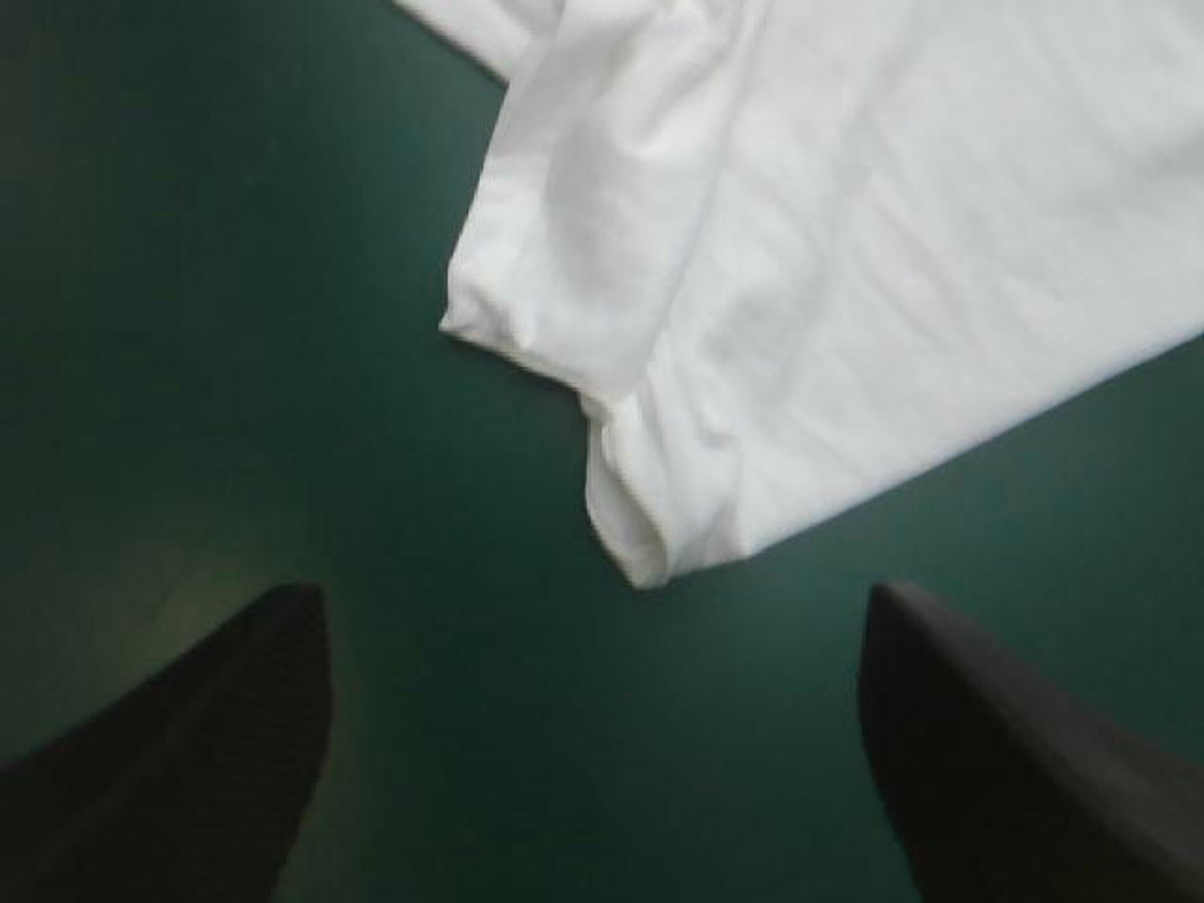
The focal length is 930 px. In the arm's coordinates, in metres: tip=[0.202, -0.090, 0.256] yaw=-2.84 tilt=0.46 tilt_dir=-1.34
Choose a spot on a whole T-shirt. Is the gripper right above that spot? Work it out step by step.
Whole T-shirt: pixel (813, 239)
Spot straight below the gripper: (583, 559)
Gap right in the picture: about 0.075 m
Gap up in the picture: about 0.097 m
Picture right, in the arm's axes = (cos(yaw), sin(yaw)) = (cos(-2.84), sin(-2.84)) = (-0.955, -0.297)
Picture up, in the arm's axes = (-sin(yaw), cos(yaw)) = (0.297, -0.955)
Move = gap right * picture right + gap up * picture up = 0.075 * (-0.955, -0.297) + 0.097 * (0.297, -0.955) = (-0.043, -0.115) m
New position = tip + move = (0.202, -0.090) + (-0.043, -0.115) = (0.159, -0.205) m
Distance to move = sqrt((-0.043)^2 + (-0.115)^2) = 0.123 m
Lined up (within 0.02 m)? 0.123 >= 0.02, so no
